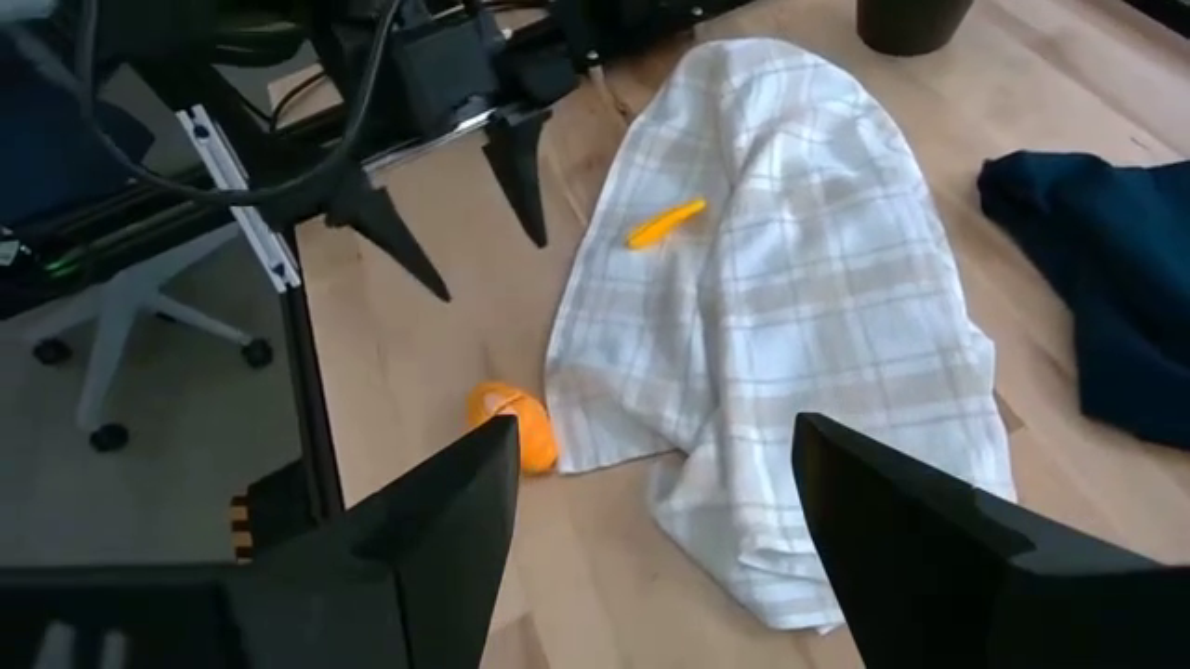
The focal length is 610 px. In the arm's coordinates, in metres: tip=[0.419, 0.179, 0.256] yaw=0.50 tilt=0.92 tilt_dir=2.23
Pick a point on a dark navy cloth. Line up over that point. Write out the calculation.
Dark navy cloth: pixel (1092, 216)
Going straight down, the gripper lands at: (722, 611)
Gap right in the image ≈ 0.250 m
Gap up in the image ≈ 0.217 m
Image right, in the arm's axes = (cos(yaw), sin(yaw)) = (cos(0.50), sin(0.50)) = (0.878, 0.479)
Image up, in the arm's axes = (-sin(yaw), cos(yaw)) = (-0.479, 0.878)
Move = gap right × image right + gap up × image up = 0.250 × (0.878, 0.479) + 0.217 × (-0.479, 0.878) = (0.116, 0.310) m
Target = tip + move = (0.419, 0.179) + (0.116, 0.310) = (0.535, 0.489) m
Distance to move = √(0.116² + 0.310²) = 0.331 m
Lined up to begin with (within 0.02 m)? 0.331 ≥ 0.02, so no
